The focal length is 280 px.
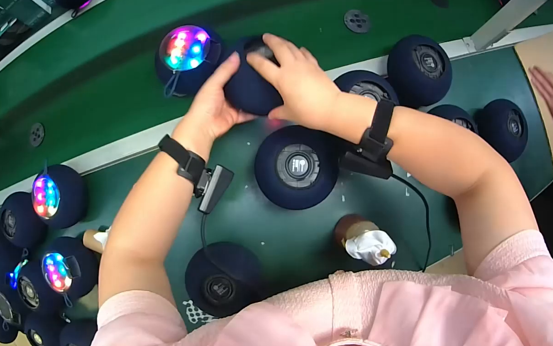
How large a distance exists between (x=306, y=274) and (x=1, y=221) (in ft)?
2.298

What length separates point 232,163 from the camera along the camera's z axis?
517 mm

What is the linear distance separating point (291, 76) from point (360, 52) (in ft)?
0.875

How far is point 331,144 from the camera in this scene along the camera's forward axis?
1.423 ft

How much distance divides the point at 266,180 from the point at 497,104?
19.88 inches

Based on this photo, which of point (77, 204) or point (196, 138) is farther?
point (77, 204)

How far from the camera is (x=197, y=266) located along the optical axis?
42.4cm

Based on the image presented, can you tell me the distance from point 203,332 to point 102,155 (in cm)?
46.8

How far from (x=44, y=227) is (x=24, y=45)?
1.819 ft

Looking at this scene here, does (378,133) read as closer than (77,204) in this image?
Yes

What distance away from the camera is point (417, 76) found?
17.08 inches

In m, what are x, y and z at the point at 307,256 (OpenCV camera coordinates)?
(0.058, 0.152, 0.497)

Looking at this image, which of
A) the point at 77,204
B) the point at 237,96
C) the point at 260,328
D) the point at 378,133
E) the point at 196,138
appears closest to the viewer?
the point at 260,328

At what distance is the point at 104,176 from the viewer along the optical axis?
1.676 ft

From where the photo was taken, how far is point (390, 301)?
233 millimetres

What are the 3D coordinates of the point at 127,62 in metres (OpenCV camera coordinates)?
(-0.352, -0.263, 0.566)

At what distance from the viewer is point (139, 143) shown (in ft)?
1.670

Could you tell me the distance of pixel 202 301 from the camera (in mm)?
420

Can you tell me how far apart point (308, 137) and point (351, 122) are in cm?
12.5

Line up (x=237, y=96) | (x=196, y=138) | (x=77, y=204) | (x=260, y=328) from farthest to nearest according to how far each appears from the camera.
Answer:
(x=77, y=204) > (x=237, y=96) > (x=196, y=138) > (x=260, y=328)

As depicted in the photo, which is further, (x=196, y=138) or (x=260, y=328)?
(x=196, y=138)

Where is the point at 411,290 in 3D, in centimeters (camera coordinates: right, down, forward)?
(12.9, 11.1, 22.6)

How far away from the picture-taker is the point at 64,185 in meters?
0.494
